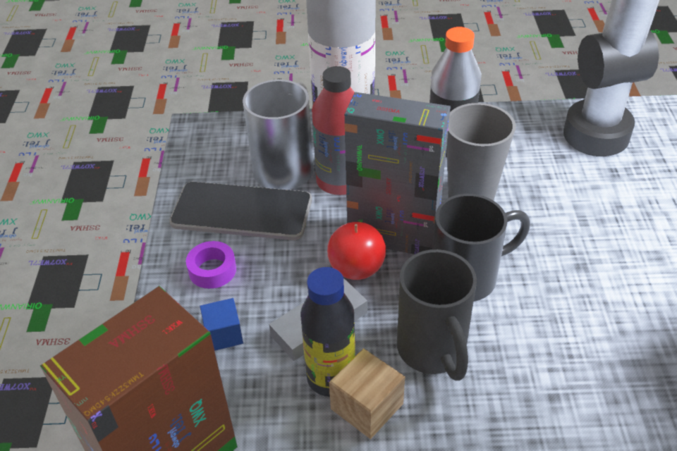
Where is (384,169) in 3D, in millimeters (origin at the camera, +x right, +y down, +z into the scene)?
(45, -55, 760)

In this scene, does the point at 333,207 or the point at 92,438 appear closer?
the point at 92,438

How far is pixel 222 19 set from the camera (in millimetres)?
2947

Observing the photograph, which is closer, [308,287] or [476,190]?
[308,287]

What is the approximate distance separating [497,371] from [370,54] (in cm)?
37.8

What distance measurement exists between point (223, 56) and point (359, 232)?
6.976ft

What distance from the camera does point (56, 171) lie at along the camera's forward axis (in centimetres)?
235.6

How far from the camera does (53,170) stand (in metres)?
2.36

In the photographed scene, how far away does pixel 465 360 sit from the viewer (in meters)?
0.66

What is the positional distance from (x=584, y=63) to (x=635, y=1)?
10.2 centimetres

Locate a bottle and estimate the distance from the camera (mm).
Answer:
[326, 328], 644 mm

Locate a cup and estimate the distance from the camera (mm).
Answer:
[477, 159], 801 mm

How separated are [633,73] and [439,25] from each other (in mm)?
2094

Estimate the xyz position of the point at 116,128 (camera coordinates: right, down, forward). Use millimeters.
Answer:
(-716, -312, 2496)

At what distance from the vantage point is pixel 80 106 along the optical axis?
101.79 inches

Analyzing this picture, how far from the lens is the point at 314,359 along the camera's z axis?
0.68 m

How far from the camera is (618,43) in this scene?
84.3cm

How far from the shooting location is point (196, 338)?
0.56 m
